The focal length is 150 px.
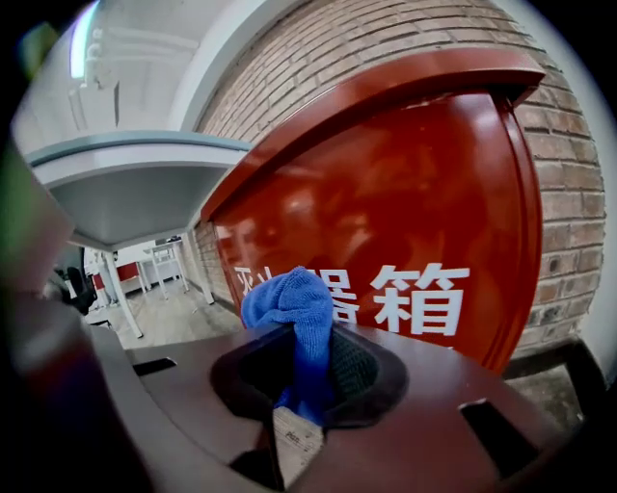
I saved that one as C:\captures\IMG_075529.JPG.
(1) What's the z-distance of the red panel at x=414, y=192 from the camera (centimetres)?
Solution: 5.3
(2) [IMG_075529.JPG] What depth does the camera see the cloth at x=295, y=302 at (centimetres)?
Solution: 9.3
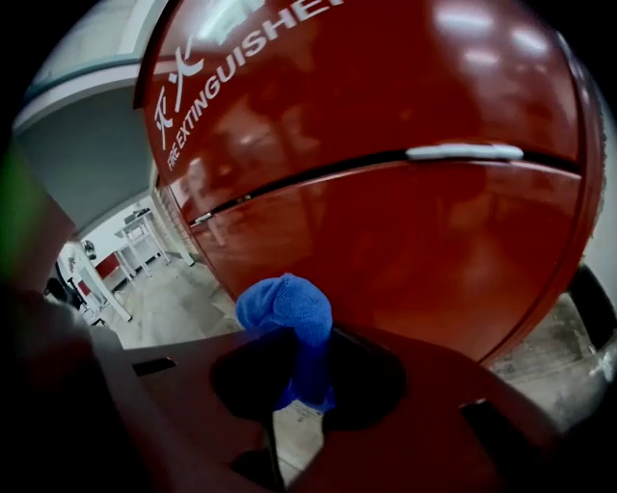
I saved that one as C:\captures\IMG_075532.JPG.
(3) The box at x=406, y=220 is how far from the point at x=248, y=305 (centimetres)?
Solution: 11.7
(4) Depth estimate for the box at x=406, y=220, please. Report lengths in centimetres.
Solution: 4.2
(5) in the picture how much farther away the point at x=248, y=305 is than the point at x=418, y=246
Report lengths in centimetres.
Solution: 6.2
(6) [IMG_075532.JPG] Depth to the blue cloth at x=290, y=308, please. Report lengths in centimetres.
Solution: 9.2
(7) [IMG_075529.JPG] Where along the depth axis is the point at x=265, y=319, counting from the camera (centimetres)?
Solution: 9.7
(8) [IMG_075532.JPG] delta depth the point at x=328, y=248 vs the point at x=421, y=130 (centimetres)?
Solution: 3.6
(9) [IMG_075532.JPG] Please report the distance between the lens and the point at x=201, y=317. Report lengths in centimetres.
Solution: 47.0
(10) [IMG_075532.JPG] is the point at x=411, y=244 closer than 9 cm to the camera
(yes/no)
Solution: yes
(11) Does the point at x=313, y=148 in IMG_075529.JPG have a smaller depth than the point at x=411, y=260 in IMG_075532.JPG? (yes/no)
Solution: no
